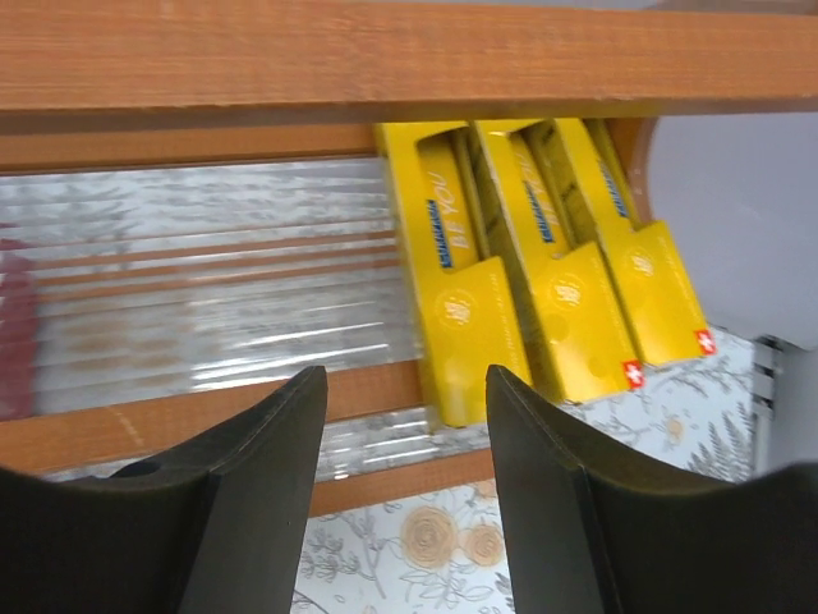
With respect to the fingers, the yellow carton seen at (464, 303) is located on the right.
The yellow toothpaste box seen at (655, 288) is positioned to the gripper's right.
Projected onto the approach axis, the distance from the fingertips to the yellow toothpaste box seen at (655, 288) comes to 2.3in.
